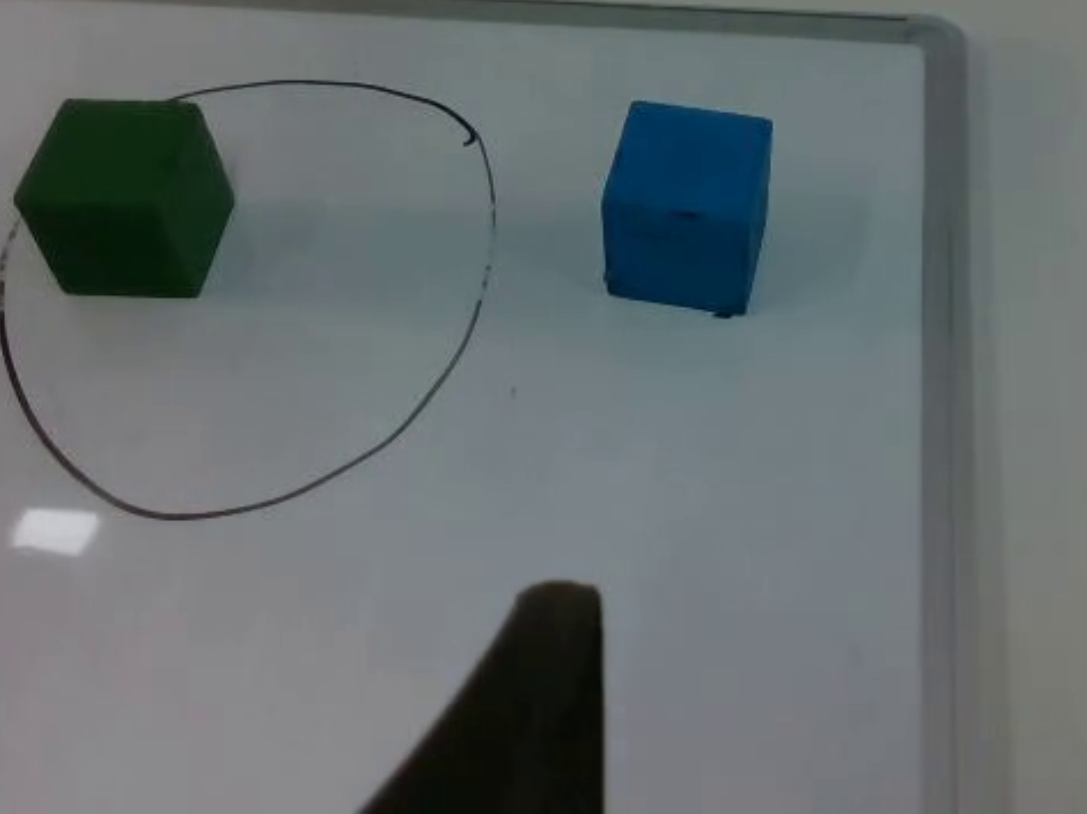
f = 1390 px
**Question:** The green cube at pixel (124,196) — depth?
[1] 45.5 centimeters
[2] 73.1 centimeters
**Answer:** 1

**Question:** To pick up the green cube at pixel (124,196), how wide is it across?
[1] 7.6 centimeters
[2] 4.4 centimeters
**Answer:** 1

